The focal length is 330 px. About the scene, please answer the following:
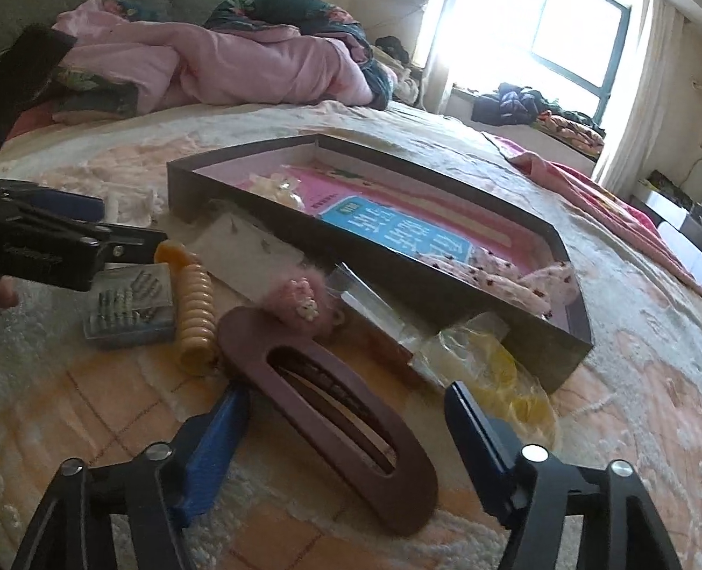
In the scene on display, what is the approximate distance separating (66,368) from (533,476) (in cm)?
17.2

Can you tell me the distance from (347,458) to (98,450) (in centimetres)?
9.1

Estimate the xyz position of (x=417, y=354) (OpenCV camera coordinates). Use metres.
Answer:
(0.028, 0.029, 0.133)

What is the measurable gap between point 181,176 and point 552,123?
2911mm

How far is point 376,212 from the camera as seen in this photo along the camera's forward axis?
285 mm

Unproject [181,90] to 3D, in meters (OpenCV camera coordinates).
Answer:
(-0.390, -0.459, 0.598)

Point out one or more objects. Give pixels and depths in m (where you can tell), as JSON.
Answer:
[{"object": "small case", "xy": [132, 304], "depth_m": 0.116}, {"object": "pink bobble", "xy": [299, 299], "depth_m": 0.134}, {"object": "yellow packet", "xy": [501, 374], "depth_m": 0.126}, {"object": "coil tie", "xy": [194, 315]}, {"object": "brown clip", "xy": [328, 406], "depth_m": 0.107}]

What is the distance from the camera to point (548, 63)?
2.23 metres

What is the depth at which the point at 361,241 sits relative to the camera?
163mm

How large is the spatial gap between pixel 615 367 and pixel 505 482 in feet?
0.71

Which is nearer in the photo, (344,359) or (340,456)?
(340,456)

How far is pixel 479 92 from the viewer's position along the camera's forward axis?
2.39 meters

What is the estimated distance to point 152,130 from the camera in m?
0.42

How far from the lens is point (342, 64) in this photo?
801 millimetres

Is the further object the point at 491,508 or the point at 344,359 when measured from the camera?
the point at 344,359

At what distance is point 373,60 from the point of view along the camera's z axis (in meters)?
1.08

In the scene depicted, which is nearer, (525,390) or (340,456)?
(340,456)

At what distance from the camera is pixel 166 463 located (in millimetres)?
61
